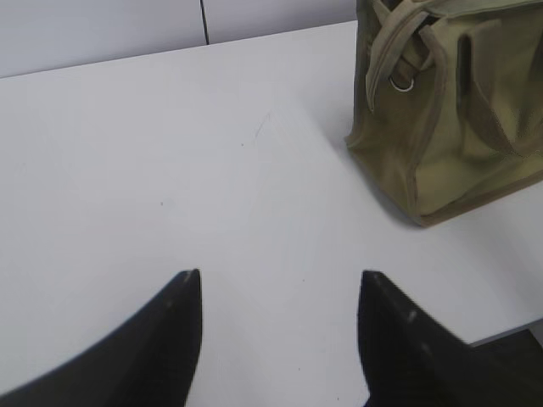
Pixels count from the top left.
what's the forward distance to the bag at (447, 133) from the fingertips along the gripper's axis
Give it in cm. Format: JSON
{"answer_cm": 25.8}
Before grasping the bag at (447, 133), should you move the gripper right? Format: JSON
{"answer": true}
